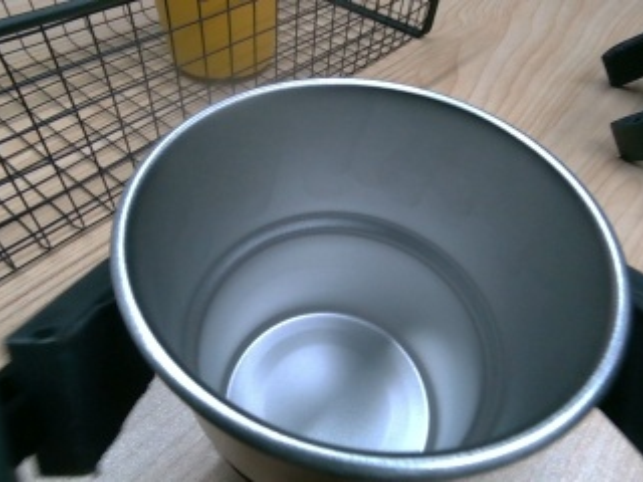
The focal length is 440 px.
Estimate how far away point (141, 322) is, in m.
0.049
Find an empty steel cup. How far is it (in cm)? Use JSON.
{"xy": [368, 280], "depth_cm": 12.4}
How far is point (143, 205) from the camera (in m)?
0.065
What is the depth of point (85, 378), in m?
0.060
